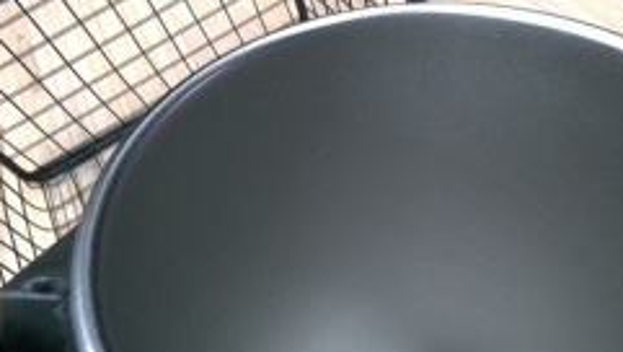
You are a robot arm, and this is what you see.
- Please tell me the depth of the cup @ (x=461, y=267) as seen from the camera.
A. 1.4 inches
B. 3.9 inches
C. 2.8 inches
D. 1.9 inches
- B. 3.9 inches
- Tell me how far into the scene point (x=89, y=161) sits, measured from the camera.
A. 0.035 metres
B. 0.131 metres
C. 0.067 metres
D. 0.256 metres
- D. 0.256 metres
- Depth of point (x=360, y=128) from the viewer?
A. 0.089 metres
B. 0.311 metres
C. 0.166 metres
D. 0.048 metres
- A. 0.089 metres
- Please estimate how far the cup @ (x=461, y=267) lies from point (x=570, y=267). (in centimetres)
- 1.9 centimetres
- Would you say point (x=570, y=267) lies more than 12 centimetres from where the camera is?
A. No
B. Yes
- A. No
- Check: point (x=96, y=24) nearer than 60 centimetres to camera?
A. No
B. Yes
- B. Yes
